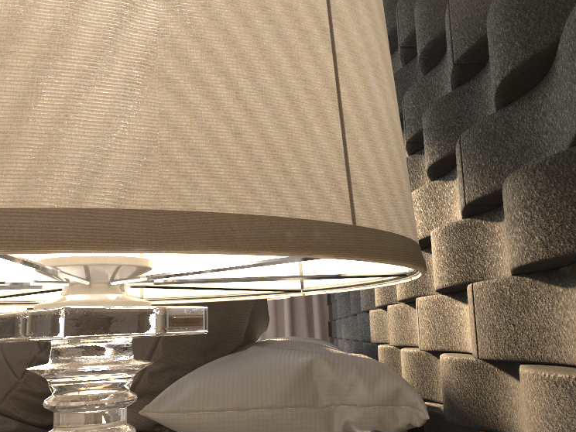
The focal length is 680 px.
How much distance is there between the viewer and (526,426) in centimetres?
70

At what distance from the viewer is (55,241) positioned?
0.27m

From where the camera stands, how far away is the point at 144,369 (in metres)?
1.43

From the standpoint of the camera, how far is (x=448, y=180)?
1133 mm

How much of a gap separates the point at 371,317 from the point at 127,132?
181cm

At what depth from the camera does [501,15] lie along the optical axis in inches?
27.8

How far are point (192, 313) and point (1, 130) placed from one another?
0.23 meters

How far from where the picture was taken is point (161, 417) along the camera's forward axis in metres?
1.13

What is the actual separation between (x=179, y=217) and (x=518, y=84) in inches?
21.6

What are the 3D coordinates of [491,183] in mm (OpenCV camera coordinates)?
(248, -40, 818)

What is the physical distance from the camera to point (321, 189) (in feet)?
1.09

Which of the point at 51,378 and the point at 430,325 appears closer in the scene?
the point at 51,378

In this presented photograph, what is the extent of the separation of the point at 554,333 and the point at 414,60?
2.72ft

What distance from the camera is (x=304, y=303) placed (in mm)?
4471

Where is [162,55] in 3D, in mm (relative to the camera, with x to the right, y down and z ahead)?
(-55, -71, 302)

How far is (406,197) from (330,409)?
0.82 meters

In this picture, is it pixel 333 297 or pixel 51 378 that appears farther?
pixel 333 297

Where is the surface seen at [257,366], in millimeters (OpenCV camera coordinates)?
(-53, 264, 1208)

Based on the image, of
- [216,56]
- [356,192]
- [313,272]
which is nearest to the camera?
[216,56]

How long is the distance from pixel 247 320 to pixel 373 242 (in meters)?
1.36

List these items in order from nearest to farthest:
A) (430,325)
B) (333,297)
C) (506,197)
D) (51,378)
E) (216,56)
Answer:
(216,56) → (51,378) → (506,197) → (430,325) → (333,297)

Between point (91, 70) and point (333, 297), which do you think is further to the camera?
point (333, 297)

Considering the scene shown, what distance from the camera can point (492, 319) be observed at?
0.82 m
